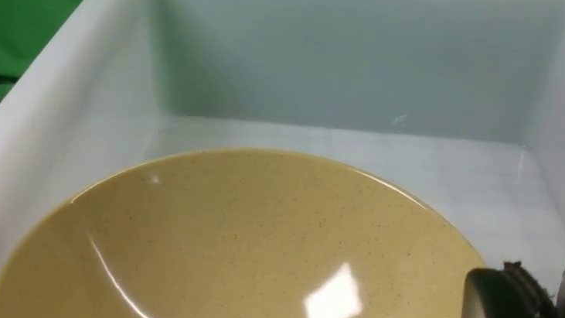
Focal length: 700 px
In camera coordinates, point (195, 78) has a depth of 63.4 centimeters.
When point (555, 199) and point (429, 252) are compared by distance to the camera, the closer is point (429, 252).
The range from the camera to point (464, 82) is 62.1 centimeters.
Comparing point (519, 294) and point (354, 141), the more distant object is point (354, 141).
